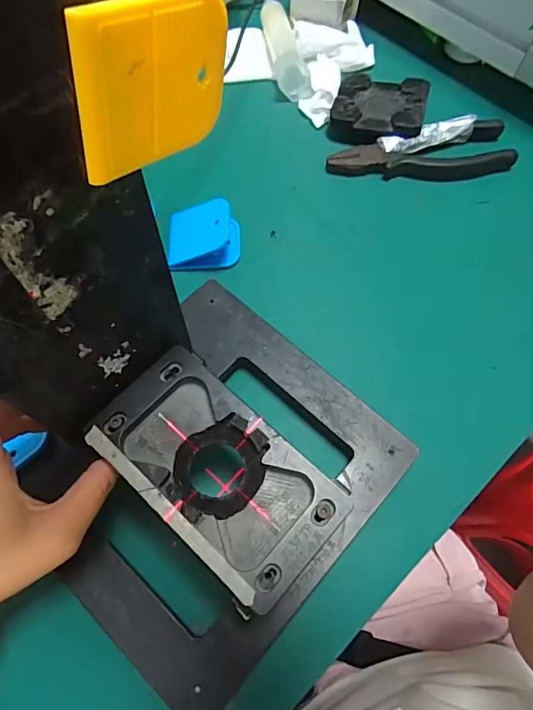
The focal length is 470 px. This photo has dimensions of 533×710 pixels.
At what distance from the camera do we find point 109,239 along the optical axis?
17.6cm

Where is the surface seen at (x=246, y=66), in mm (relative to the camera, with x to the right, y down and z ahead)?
(-20, -291, 476)

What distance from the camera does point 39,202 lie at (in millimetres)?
141

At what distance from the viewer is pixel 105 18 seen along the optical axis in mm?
117

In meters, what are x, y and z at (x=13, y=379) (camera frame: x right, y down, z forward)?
(-0.100, 0.010, 0.185)

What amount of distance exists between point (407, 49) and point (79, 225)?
445 mm

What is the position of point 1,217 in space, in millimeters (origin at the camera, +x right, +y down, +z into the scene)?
(-76, -39, 134)

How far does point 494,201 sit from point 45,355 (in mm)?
367

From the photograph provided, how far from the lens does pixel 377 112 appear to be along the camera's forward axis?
0.416m

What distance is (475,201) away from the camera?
394mm

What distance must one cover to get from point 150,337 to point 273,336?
0.337 ft

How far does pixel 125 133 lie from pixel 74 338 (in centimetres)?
9.0

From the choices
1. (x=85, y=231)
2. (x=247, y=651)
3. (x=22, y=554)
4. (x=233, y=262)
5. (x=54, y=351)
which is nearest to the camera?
(x=85, y=231)

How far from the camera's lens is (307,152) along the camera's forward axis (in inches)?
16.43

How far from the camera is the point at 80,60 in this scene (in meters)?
0.120

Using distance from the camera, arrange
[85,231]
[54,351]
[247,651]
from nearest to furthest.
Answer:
[85,231]
[54,351]
[247,651]

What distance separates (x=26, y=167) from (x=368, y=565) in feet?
0.914

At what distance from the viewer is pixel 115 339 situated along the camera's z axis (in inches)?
8.81

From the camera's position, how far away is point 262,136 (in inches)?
16.68

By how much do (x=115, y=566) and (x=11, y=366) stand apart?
146 millimetres

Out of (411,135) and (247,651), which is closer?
(247,651)

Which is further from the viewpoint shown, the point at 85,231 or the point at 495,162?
the point at 495,162
